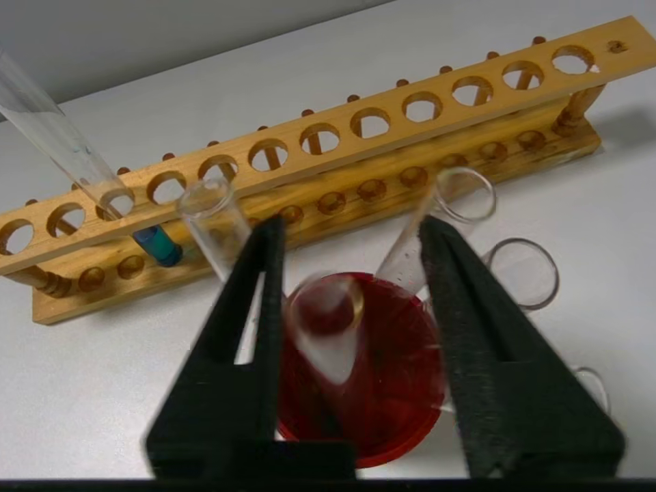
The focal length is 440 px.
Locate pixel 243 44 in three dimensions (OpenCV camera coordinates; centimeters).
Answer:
(-8.3, -19.7, 42.7)

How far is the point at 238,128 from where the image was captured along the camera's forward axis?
0.373 metres

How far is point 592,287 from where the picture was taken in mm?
283

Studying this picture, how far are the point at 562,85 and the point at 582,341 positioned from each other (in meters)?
0.151

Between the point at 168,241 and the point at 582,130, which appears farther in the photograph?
the point at 582,130

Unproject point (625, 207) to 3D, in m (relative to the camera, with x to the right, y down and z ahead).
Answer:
(0.203, -0.026, 0.304)

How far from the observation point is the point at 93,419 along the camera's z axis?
11.04 inches

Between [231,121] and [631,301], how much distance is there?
1.054 feet

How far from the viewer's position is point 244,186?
23.7 cm

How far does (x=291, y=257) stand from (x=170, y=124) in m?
0.174

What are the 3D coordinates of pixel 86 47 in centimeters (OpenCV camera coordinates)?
(-21.6, -17.8, 38.4)

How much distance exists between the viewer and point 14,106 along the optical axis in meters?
0.164

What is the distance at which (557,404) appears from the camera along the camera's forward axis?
7.0cm

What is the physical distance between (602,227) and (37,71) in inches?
18.94

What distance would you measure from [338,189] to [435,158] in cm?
7.3

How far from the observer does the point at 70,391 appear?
0.290 m

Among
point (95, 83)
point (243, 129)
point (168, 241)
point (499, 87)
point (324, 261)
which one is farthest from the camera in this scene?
point (95, 83)

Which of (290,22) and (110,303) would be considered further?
(290,22)

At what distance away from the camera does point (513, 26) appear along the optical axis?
1.276 feet

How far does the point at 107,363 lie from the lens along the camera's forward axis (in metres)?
0.296

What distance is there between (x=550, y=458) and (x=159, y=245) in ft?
0.858

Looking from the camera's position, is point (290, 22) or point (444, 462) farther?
point (290, 22)

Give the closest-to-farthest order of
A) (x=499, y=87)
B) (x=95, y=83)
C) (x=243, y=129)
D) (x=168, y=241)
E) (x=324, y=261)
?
(x=499, y=87), (x=168, y=241), (x=324, y=261), (x=243, y=129), (x=95, y=83)
